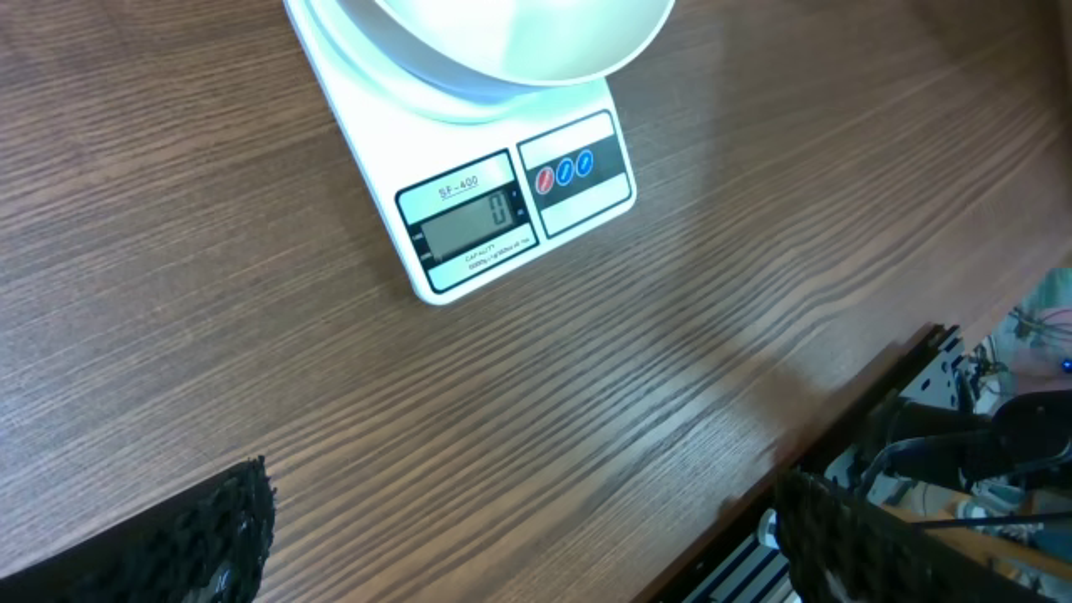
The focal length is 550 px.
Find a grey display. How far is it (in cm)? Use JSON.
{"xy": [478, 218], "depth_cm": 28.1}
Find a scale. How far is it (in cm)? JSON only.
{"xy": [496, 176], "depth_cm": 28.4}
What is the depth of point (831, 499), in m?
0.083
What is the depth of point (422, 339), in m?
0.289
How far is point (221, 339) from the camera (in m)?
0.244
